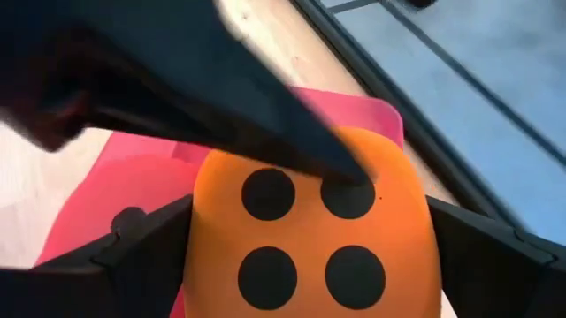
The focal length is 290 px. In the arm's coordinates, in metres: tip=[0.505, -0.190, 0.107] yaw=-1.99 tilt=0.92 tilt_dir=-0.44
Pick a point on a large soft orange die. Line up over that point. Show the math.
Large soft orange die: pixel (313, 247)
Where the gripper would land: (309, 208)
Offset right in the picture ≈ 0.000 m
Offset up in the picture ≈ -0.019 m
Picture right, in the arm's axes = (cos(yaw), sin(yaw)) = (cos(-1.99), sin(-1.99)) = (-0.407, -0.913)
Picture up, in the arm's axes = (-sin(yaw), cos(yaw)) = (0.913, -0.407)
Move = offset right × picture right + offset up × picture up = 0.000 × (-0.407, -0.913) + (-0.019) × (0.913, -0.407) = (-0.017, 0.008) m
Target = tip + move = (0.505, -0.190) + (-0.017, 0.008) = (0.488, -0.182) m
Length of the move = √((-0.017)² + 0.008²) = 0.019 m
Lined up to begin with (within 0.02 m)? 0.019 < 0.02, so yes
